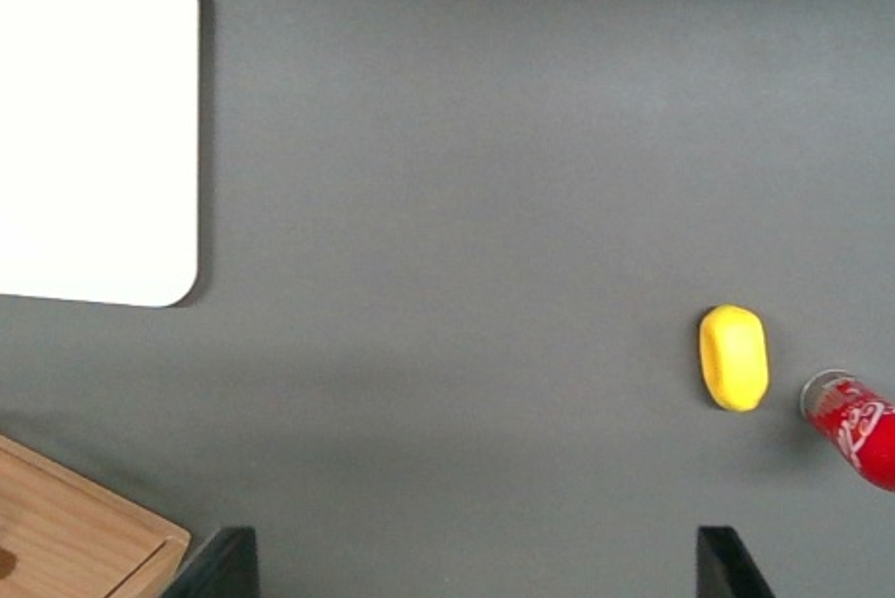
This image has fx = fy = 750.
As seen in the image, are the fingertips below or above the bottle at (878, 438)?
Below.

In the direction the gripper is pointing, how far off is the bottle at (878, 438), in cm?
31.2 cm.

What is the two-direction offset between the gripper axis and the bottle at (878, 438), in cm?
Right 24.1 cm, down 8.5 cm.

